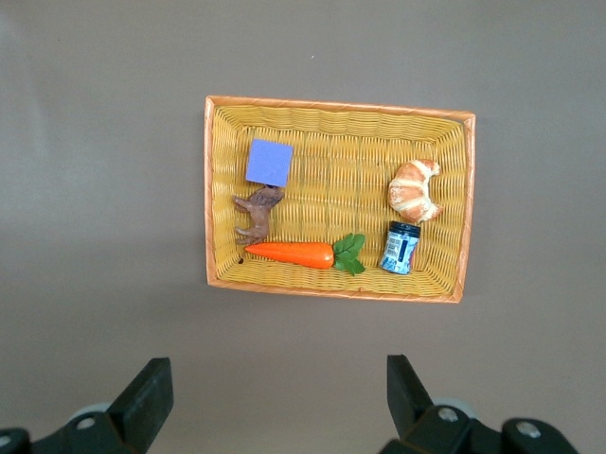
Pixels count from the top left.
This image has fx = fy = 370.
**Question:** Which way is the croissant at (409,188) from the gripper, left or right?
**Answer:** Right

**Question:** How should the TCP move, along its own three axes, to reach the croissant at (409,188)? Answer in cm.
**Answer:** Right by 17.3 centimeters, up by 7.4 centimeters, forward by 40.0 centimeters

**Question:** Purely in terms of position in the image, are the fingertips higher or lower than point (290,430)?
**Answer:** Higher

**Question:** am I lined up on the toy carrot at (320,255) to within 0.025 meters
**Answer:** No

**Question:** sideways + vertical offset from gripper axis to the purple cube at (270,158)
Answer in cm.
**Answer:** Left by 3.6 centimeters, up by 11.8 centimeters

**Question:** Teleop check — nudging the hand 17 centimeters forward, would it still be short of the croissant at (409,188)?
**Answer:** Yes

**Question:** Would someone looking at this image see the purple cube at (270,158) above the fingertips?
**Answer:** Yes

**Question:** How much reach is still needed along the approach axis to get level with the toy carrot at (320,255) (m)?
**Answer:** 0.419 meters

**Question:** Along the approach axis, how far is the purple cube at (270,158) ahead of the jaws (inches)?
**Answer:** 15.2 inches

